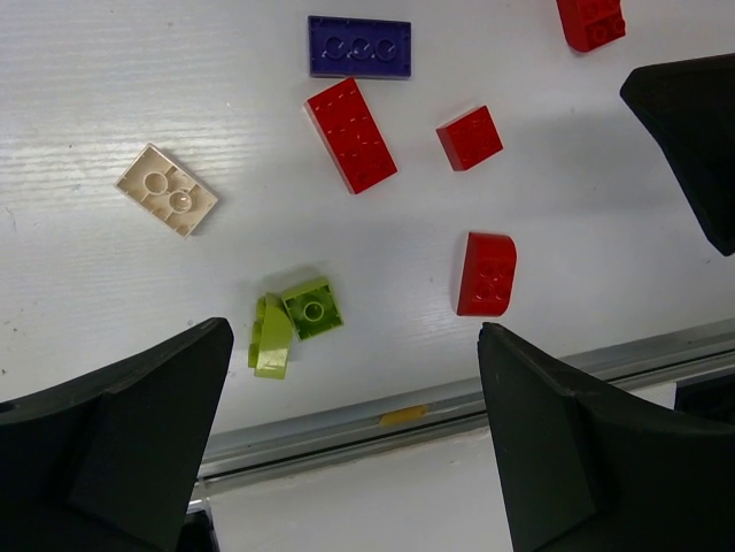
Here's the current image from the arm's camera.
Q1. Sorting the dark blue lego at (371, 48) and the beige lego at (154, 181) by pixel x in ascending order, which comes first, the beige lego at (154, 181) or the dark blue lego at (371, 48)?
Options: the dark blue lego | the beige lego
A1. the beige lego

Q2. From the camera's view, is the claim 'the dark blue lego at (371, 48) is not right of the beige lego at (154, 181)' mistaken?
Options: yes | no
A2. yes

